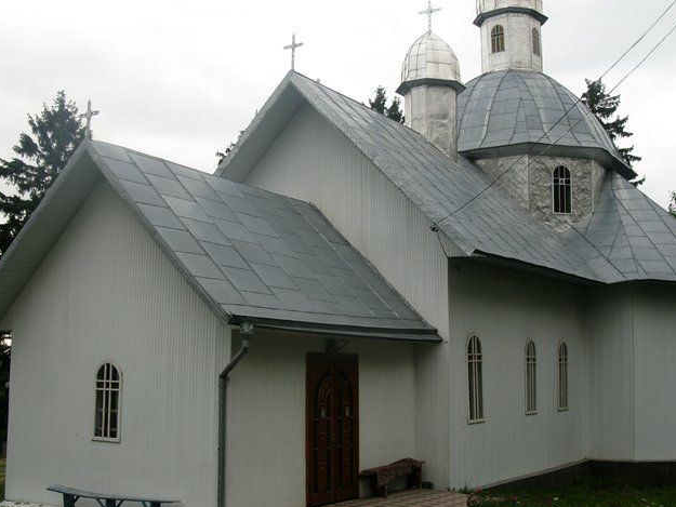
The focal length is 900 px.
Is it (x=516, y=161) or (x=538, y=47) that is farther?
(x=538, y=47)

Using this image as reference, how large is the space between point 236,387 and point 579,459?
10351 millimetres

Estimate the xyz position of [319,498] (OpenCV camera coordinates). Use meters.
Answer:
(-0.25, 3.34, 12.36)

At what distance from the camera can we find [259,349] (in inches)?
452

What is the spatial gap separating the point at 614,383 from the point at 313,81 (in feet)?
29.5

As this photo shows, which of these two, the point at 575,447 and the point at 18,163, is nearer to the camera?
the point at 575,447

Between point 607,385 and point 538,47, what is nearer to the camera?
point 607,385

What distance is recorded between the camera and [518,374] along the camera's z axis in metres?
16.7

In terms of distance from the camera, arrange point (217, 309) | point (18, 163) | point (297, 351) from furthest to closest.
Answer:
point (18, 163), point (297, 351), point (217, 309)

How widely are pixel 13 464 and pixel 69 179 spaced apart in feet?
13.4

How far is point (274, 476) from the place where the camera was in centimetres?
1156

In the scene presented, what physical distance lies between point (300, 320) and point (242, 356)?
3.21ft

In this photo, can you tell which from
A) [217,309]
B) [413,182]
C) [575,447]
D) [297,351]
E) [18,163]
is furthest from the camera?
[18,163]

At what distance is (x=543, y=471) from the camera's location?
56.1 feet

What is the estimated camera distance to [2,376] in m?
31.8

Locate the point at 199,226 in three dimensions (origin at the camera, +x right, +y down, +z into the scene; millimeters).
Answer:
(-1839, -361, 11987)

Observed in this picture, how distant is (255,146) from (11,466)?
718 cm

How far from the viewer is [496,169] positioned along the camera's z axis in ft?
68.3

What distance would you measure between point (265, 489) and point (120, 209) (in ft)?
13.6

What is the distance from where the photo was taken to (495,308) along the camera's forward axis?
15.9 m

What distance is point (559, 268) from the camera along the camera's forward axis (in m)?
16.8

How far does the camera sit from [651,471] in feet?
60.7

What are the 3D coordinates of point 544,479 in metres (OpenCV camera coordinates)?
(3.89, 4.25, 17.00)
